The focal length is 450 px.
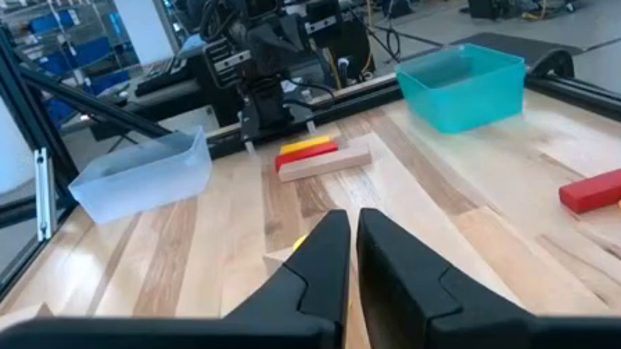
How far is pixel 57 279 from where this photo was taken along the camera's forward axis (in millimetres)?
516

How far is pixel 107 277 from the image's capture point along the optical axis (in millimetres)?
487

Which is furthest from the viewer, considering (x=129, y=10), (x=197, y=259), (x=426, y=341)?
(x=129, y=10)

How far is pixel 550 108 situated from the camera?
55.0cm

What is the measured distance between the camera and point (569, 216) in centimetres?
36.9

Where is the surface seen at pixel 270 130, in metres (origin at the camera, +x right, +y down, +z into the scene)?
(-0.064, -0.072, 0.732)

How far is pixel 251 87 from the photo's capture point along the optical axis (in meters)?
0.714

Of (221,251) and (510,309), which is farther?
(221,251)

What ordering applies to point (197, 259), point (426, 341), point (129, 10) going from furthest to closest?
1. point (129, 10)
2. point (197, 259)
3. point (426, 341)

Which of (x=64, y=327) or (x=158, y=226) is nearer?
(x=64, y=327)

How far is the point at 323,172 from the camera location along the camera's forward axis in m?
0.571

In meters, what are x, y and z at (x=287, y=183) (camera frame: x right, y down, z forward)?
(-0.029, 0.011, 0.569)

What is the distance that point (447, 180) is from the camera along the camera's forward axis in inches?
18.54

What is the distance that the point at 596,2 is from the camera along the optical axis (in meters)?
3.916

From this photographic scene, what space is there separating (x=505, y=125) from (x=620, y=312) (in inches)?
12.00

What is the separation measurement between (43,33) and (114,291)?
417.6cm

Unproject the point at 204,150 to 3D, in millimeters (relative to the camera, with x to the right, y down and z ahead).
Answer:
(-158, -37, 669)

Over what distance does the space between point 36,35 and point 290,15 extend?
4135mm

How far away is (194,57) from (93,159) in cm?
49.7

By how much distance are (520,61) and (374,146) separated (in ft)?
0.682

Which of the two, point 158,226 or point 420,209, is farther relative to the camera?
point 158,226

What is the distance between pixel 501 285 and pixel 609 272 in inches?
2.79

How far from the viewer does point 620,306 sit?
28.4 cm
